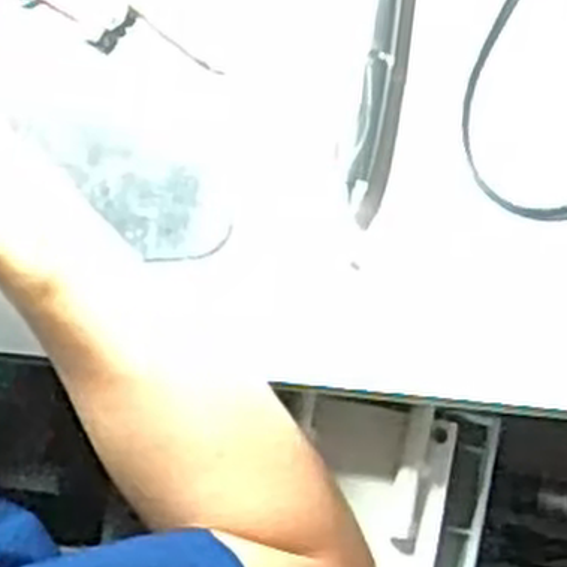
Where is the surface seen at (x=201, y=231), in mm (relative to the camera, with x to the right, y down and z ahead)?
(-39, -26, 548)

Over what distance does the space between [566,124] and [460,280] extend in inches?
3.63

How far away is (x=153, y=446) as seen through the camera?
1.556 ft

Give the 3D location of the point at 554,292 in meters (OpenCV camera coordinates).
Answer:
(0.127, 0.004, 0.529)

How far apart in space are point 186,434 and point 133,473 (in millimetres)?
34

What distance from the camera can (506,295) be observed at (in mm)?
529

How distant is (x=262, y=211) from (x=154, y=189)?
0.179 feet

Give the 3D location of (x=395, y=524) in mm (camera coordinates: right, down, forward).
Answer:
(56, 118, 573)

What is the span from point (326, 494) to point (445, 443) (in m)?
0.108

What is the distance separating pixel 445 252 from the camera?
53.6cm

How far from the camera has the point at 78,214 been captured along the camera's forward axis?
0.500 meters

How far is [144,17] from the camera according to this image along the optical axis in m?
0.578

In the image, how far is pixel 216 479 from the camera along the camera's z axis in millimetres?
468

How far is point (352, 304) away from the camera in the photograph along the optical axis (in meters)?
0.534

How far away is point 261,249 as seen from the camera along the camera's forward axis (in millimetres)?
543

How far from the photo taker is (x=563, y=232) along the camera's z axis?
1.742ft
